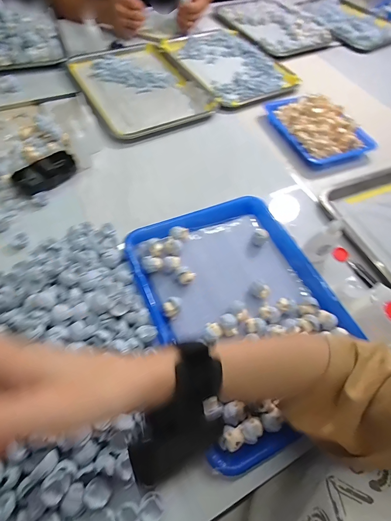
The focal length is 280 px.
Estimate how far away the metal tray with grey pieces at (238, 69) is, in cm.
74.9
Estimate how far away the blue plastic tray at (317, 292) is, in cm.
38.7
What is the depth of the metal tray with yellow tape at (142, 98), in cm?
66.2
